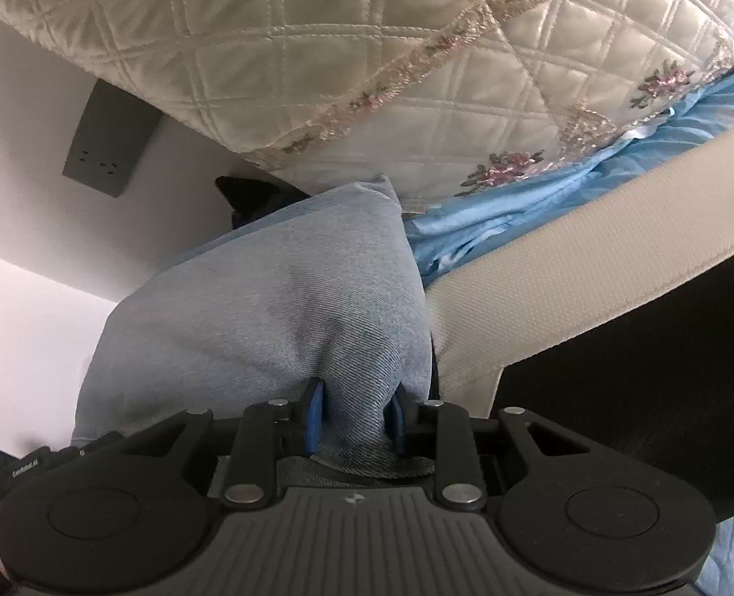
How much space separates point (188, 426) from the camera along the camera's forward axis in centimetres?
7.8

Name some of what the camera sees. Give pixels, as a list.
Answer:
- light blue denim garment (269, 309)

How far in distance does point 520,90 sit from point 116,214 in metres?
0.47

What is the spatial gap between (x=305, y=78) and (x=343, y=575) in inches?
7.90

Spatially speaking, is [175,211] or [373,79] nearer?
[373,79]

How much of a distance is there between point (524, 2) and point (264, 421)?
0.695 ft

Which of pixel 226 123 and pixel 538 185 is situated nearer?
pixel 226 123

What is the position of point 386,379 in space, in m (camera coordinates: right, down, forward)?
(0.006, 0.027, 0.120)

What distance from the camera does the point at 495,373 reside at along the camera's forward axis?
0.629 ft

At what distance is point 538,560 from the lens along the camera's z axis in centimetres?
4.0

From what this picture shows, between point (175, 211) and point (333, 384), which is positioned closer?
point (333, 384)

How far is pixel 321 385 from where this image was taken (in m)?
0.12

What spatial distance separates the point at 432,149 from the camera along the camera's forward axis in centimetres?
22.4

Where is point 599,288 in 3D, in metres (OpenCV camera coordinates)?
(0.124, -0.005, 0.170)

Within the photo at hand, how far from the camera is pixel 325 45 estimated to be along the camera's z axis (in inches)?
5.93

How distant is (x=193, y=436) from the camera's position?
73mm

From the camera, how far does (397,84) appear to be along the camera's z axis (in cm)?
17.6

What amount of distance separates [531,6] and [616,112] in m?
0.12
